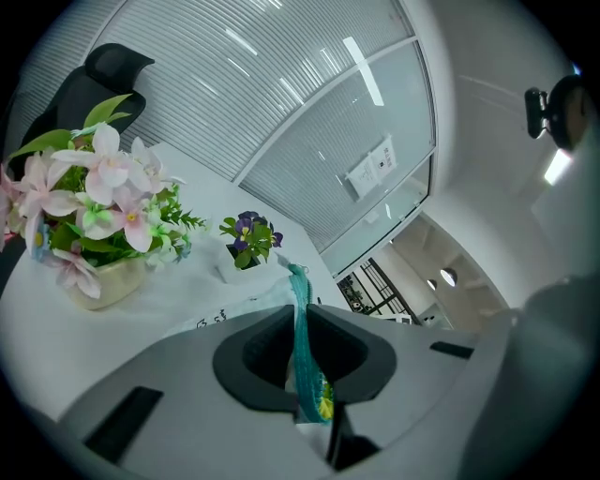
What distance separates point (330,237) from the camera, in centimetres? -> Point (330,237) has a depth from the camera of 139.2 cm.
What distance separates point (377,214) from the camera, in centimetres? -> Point (377,214) has a depth from the camera of 162.2 cm.
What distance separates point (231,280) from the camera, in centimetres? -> Point (231,280) has a depth from the camera of 27.9 cm.
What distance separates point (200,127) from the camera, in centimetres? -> Point (200,127) has a depth from the camera of 45.5 cm.
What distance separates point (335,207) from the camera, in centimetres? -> Point (335,207) has a depth from the camera of 112.1 cm.
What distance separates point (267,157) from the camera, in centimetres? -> Point (267,157) has a depth from the camera of 68.5 cm.
